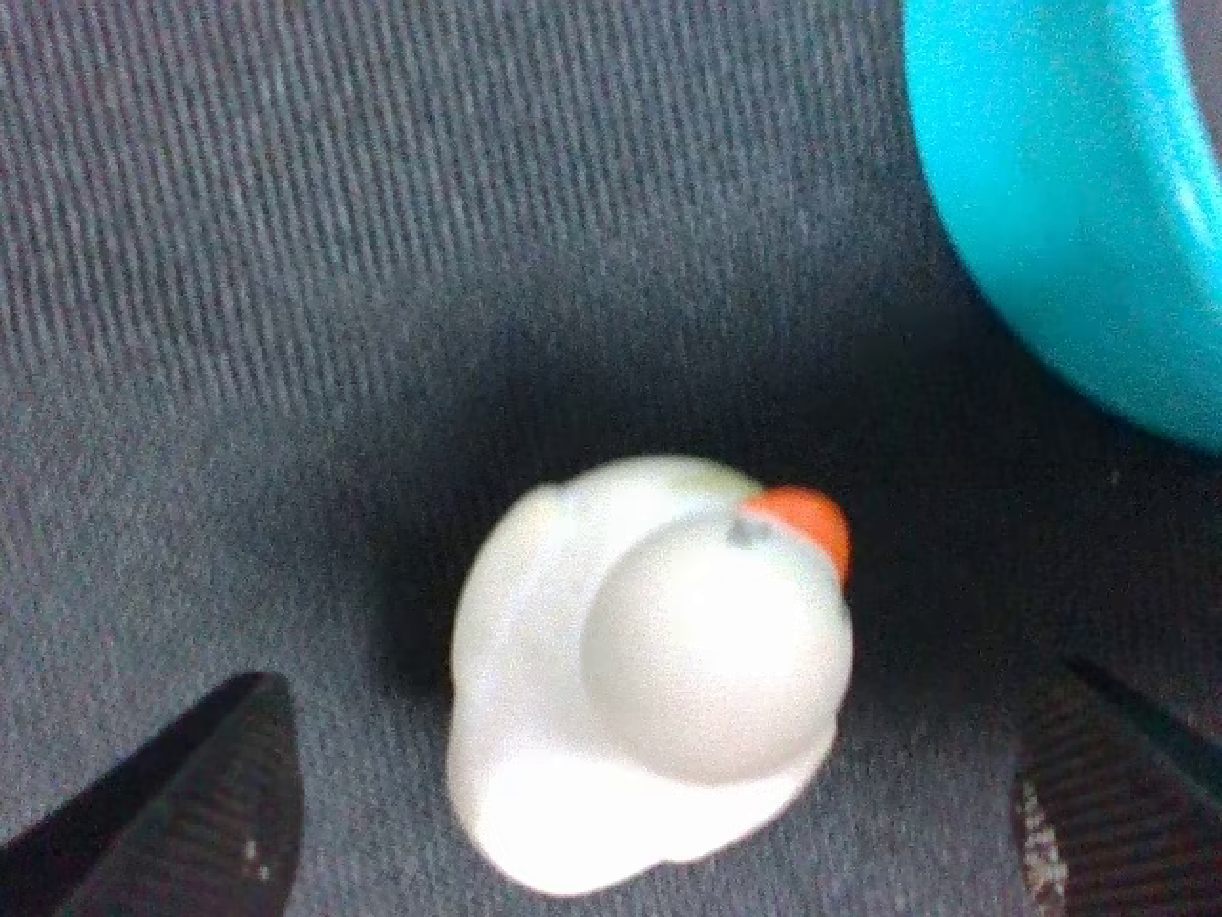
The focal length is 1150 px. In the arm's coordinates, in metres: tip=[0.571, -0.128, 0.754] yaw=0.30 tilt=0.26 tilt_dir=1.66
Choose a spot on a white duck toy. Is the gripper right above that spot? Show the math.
White duck toy: at (652, 658)
Where the gripper would land: (653, 748)
Gap right in the image ≈ -0.002 m
Gap up in the image ≈ 0.014 m
Image right, in the arm's axes = (cos(yaw), sin(yaw)) = (cos(0.30), sin(0.30)) = (0.955, 0.296)
Image up, in the arm's axes = (-sin(yaw), cos(yaw)) = (-0.296, 0.955)
Move = gap right × image right + gap up × image up = -0.002 × (0.955, 0.296) + 0.014 × (-0.296, 0.955) = (-0.006, 0.013) m
Goal = tip + move = (0.571, -0.128) + (-0.006, 0.013) = (0.565, -0.115) m
Distance to move = √((-0.006)² + 0.013²) = 0.014 m
Lined up (within 0.02 m)? 0.014 < 0.02, so yes
